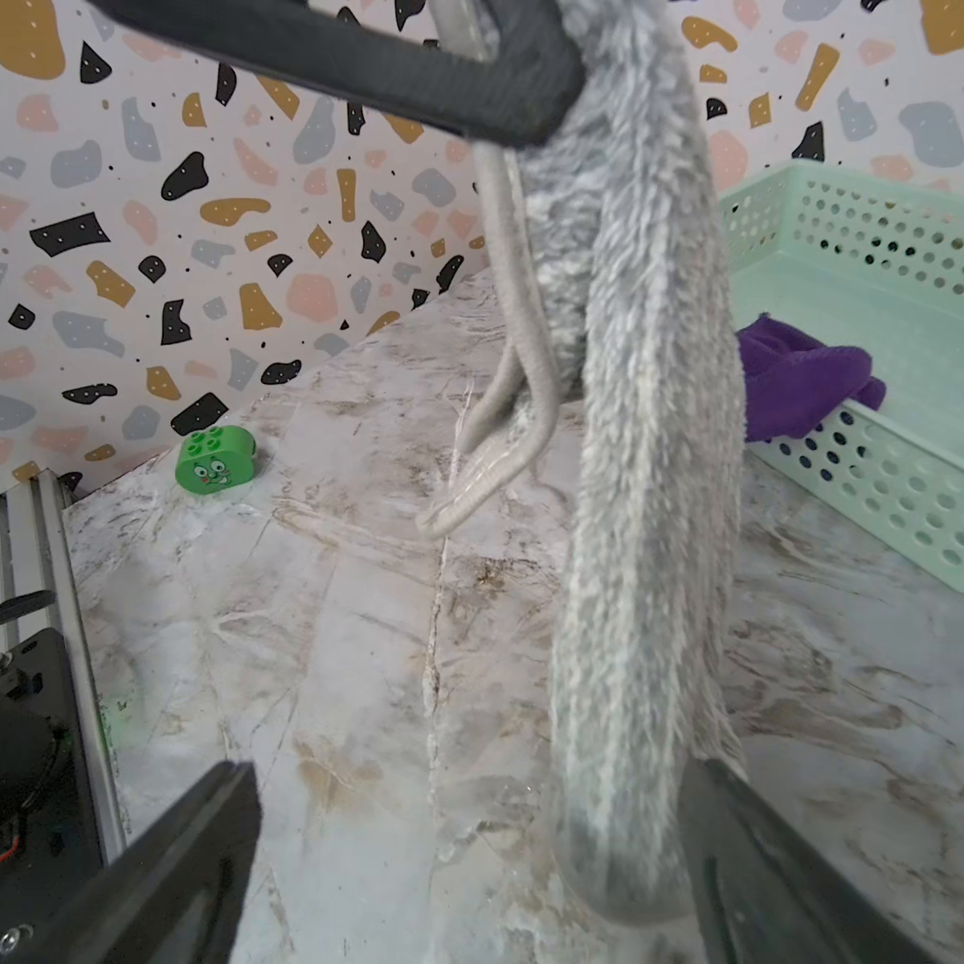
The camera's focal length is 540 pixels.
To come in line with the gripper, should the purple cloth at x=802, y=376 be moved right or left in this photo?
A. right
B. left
B
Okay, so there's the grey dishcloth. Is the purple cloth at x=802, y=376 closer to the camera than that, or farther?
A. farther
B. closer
A
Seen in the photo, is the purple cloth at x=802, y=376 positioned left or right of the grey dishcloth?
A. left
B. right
B
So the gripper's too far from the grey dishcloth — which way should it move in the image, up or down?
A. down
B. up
B
